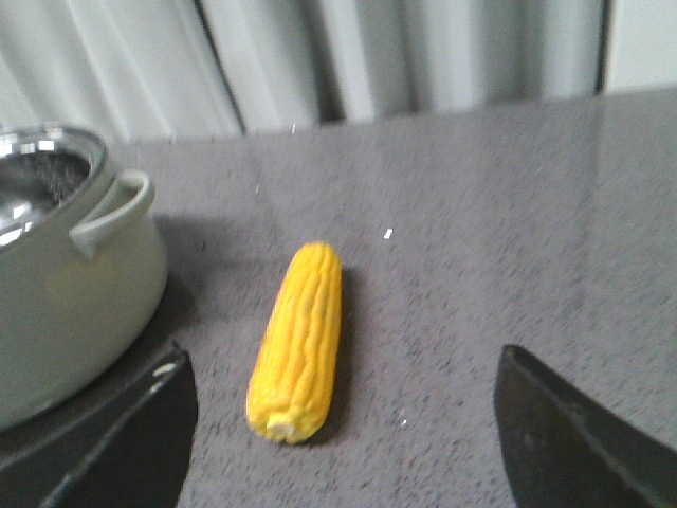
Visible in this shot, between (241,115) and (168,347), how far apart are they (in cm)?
40.1

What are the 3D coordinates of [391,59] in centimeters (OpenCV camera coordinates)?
(6.2, -23.2, 65.8)

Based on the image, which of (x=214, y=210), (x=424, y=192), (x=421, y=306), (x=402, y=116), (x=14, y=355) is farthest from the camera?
(x=402, y=116)

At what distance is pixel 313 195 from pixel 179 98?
27.9cm

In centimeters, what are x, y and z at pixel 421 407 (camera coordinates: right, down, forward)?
(4.8, 10.1, 31.9)

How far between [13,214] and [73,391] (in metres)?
0.198

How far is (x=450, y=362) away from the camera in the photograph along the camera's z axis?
341 mm

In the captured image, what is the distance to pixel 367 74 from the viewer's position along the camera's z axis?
2.138 feet

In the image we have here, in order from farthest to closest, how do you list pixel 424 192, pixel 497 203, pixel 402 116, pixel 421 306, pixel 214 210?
pixel 402 116
pixel 214 210
pixel 424 192
pixel 497 203
pixel 421 306

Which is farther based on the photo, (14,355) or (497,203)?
(497,203)

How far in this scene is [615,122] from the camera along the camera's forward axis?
0.541m

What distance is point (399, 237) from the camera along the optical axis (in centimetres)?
45.7

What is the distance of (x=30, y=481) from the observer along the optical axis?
0.223ft

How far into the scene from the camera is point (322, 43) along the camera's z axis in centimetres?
66.3

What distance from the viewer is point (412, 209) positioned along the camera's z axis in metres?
0.488

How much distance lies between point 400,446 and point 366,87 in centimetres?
47.9

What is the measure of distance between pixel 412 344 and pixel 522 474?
0.848 ft

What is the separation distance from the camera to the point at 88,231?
32.6cm

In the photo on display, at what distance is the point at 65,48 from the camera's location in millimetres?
703

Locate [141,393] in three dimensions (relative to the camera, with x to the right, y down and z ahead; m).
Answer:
(-0.036, 0.027, 0.093)

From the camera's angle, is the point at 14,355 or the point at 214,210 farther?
the point at 214,210

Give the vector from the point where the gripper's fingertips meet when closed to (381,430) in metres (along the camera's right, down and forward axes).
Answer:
(0.022, 0.080, 0.195)

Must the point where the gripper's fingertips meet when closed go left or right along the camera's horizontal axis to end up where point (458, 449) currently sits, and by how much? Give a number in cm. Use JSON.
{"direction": "right", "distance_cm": 6.5}

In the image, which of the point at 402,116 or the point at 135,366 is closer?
the point at 135,366

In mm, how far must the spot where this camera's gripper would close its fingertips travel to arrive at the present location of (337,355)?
250

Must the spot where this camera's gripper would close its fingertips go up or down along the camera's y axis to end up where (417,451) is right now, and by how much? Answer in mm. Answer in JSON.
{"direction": "down", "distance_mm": 87}

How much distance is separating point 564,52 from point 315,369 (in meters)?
0.491
